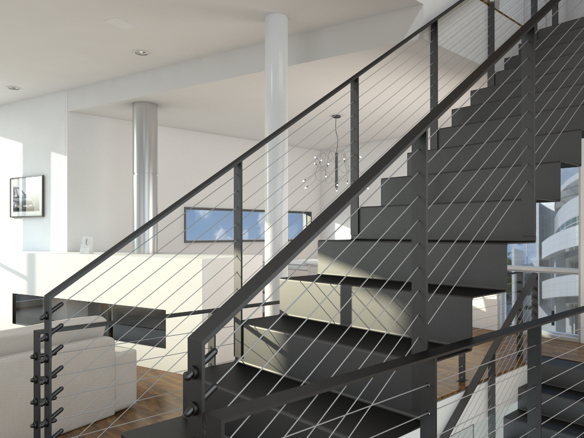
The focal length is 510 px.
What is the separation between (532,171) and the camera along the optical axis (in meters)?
1.92

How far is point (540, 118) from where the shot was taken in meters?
2.62

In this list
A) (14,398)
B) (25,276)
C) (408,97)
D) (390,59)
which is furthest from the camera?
(25,276)

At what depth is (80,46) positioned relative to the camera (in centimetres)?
373

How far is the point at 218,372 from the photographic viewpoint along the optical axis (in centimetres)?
194

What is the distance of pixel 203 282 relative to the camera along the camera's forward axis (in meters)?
3.59

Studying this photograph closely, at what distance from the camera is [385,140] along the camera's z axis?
6366mm

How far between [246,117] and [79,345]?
3104 mm

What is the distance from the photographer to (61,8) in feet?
10.1

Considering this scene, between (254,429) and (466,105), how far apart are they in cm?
393

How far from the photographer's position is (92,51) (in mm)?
3831

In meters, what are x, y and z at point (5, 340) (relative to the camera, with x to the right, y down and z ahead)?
(-1.36, 0.51, 2.40)

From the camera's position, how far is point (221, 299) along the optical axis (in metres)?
3.76

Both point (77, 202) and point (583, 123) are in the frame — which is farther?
point (77, 202)

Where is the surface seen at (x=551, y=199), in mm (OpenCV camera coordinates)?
(1085, -135, 2111)

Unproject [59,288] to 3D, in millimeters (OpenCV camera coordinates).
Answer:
(-731, 178, 1590)

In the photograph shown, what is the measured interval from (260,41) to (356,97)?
1.39 m

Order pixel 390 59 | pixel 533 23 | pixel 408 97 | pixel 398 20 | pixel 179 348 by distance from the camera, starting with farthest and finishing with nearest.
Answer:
1. pixel 408 97
2. pixel 179 348
3. pixel 390 59
4. pixel 398 20
5. pixel 533 23

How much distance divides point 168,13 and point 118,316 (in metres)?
2.31

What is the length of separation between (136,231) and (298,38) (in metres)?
2.25

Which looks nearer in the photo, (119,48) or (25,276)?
(119,48)

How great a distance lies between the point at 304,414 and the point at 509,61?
3.27 meters
